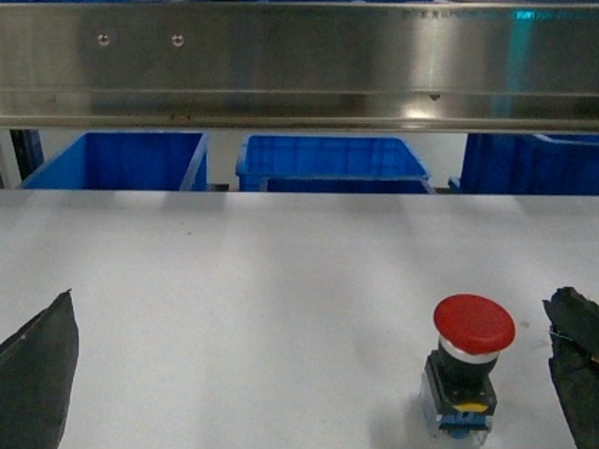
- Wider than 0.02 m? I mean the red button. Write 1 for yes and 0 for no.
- 1
